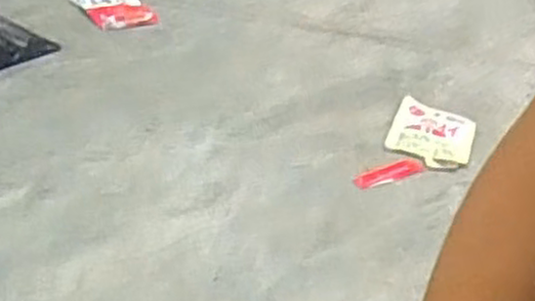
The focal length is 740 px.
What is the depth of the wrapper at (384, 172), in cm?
76.2
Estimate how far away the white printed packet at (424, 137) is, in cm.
82.9
